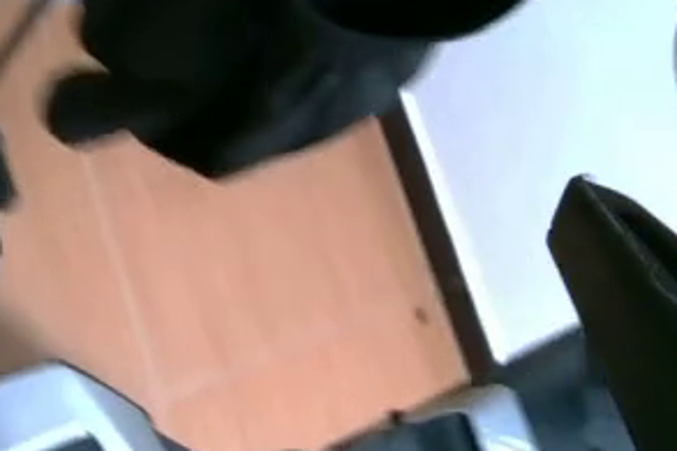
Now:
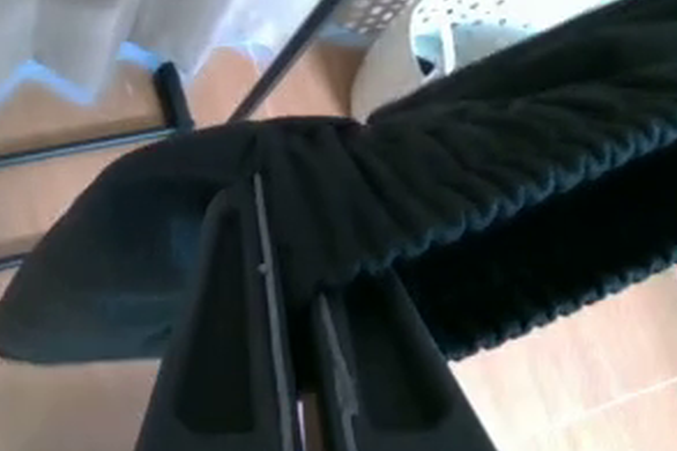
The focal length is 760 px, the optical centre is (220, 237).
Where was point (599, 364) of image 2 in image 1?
[348, 290]
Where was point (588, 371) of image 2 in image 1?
[338, 296]
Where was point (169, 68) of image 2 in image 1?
out of view
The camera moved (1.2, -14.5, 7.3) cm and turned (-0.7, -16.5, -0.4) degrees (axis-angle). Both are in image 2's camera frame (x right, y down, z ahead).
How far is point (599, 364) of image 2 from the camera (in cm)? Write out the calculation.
Same point in image 1: (348, 290)
Lens distortion: small
Without the rotation = (348, 290) rotated by (0.7, 16.5, 0.4) degrees = (591, 287)
Shift in y = 287 − 364 = -77 px
Pixels from centre = 287 − 237 = 50 px
Depth = (focal length × move down − pixels from centre × move ahead) ÷ shift = (760 × (-14.5) − 50 × 7.3) ÷ (-77) = (-11020 − 365) ÷ (-77) = -11385 ÷ (-77) = 147.9 cm
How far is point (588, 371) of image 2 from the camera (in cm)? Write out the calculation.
Same point in image 1: (338, 296)
Lens distortion: small
Without the rotation = (338, 296) rotated by (0.7, 16.5, 0.4) degrees = (579, 293)
Shift in y = 293 − 371 = -78 px
Pixels from centre = 293 − 237 = 56 px
Depth = (focal length × move down − pixels from centre × move ahead) ÷ shift = (760 × (-14.5) − 56 × 7.3) ÷ (-78) = (-11020 − 408.8) ÷ (-78) = -11428.8 ÷ (-78) = 146.5 cm
